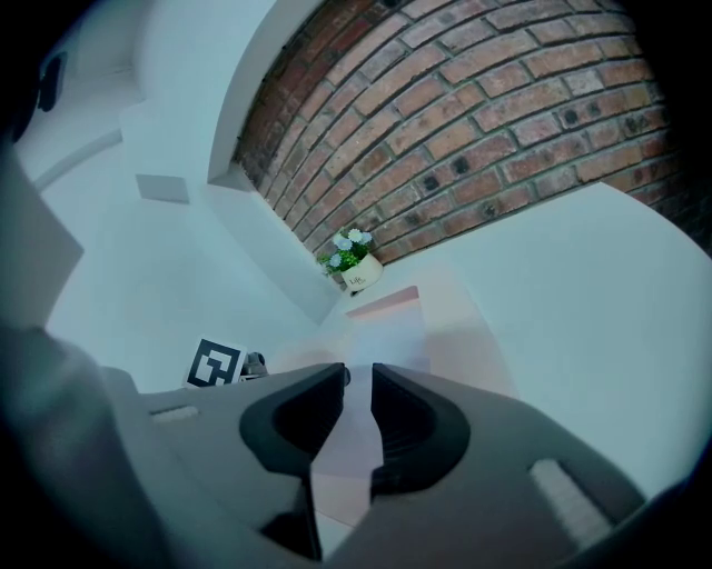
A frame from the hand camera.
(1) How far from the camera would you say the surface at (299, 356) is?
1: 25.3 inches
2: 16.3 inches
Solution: 2
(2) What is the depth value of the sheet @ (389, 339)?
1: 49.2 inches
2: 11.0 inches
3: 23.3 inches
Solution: 2
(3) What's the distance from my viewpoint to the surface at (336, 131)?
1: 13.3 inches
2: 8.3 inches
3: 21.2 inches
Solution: 1
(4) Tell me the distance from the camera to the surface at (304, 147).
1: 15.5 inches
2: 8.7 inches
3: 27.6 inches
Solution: 1
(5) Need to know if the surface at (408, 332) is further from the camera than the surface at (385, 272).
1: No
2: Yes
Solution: 1
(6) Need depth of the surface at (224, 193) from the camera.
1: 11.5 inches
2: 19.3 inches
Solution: 2
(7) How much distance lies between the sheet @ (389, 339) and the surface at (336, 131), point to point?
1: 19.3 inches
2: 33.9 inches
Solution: 1
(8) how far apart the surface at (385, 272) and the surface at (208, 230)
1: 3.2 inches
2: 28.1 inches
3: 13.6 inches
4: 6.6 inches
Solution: 2
